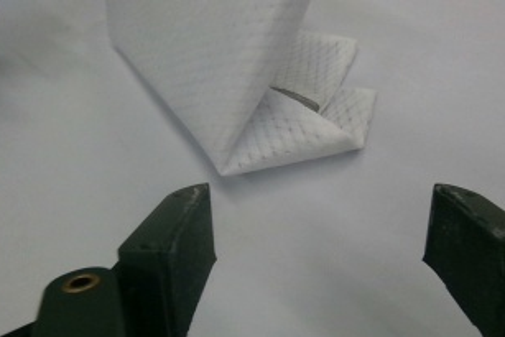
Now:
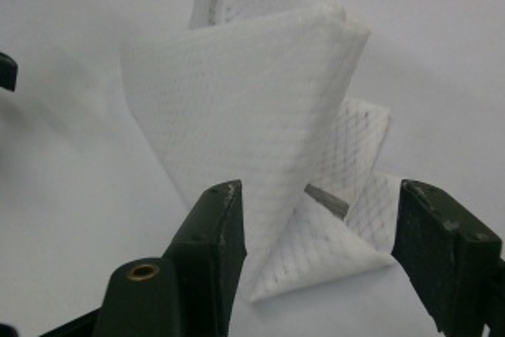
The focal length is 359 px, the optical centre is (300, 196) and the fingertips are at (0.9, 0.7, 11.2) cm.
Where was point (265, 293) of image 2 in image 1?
[239, 167]
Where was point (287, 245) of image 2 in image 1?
[260, 127]
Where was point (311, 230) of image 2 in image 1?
[284, 116]
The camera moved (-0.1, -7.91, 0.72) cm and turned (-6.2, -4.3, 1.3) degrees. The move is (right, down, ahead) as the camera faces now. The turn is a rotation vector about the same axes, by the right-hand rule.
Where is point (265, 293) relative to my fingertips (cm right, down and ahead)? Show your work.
Same point in image 1: (239, 167)
Lens distortion: small
With the camera's turn undone = (239, 167) rotated by (6.2, 4.3, -1.3) degrees = (265, 129)
Shift in y = 129 - 293 = -164 px
Pixels from centre = 129 - 196 = -67 px
Depth = (focal length * move down - pixels from centre * move ahead) / shift = (359 * (-7.91) - (-67) * 0.72) / (-164) = (-2839.69 - (-48.24)) / (-164) = -2791.45 / (-164) = 17.0 cm
Right of the camera = (x - centre x) * depth / focal length = (265 - 300) * 17.0 / 359 = -1.7 cm
Down from the camera = (y - centre y) * depth / focal length = (293 - 196) * 17.0 / 359 = 4.6 cm
Offset = (right, down, depth) - fingertips = (-1.7, 4.6, 17.0) - (0.9, 0.7, 11.2) = (-2.6, 3.9, 5.8) cm
Is that point where the fingertips would close? no
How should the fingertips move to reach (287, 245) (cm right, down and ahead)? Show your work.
Same point in image 1: (260, 127)
Lens distortion: small
With the camera's turn undone = (260, 127) rotated by (6.2, 4.3, -1.3) degrees = (284, 87)
Shift in y = 87 - 245 = -158 px
Pixels from centre = 87 - 196 = -109 px
Depth = (focal length * move down - pixels from centre * move ahead) / shift = (359 * (-7.91) - (-109) * 0.72) / (-158) = (-2839.69 - (-78.48)) / (-158) = -2761.21 / (-158) = 17.5 cm
Right of the camera = (x - centre x) * depth / focal length = (287 - 300) * 17.5 / 359 = -0.6 cm
Down from the camera = (y - centre y) * depth / focal length = (245 - 196) * 17.5 / 359 = 2.4 cm
Offset = (right, down, depth) - fingertips = (-0.6, 2.4, 17.5) - (0.9, 0.7, 11.2) = (-1.5, 1.7, 6.3) cm
Is that point where the fingertips would close? no
